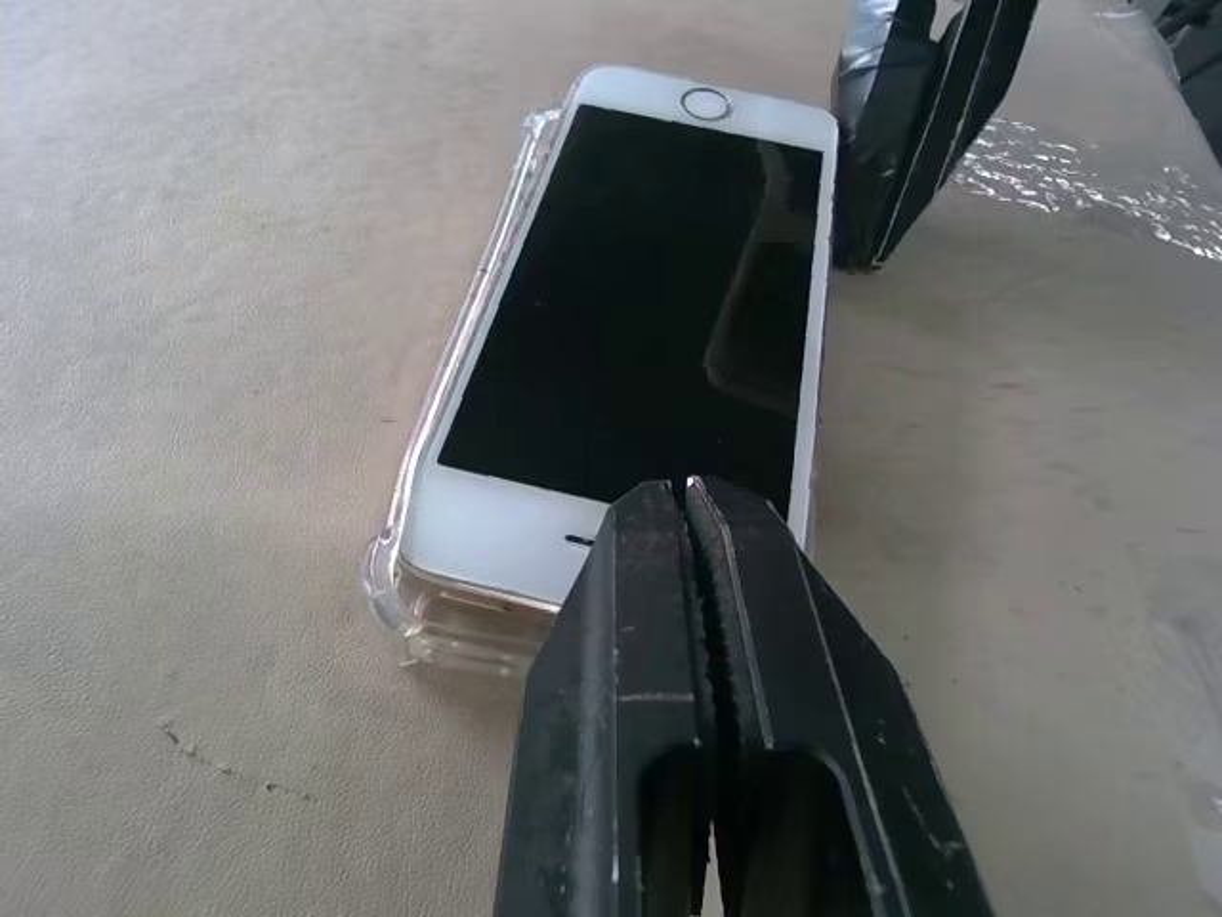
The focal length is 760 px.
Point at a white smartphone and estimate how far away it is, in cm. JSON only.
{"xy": [638, 352], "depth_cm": 12.4}
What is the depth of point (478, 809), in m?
0.092
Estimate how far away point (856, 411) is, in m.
0.139
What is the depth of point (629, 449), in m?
0.114
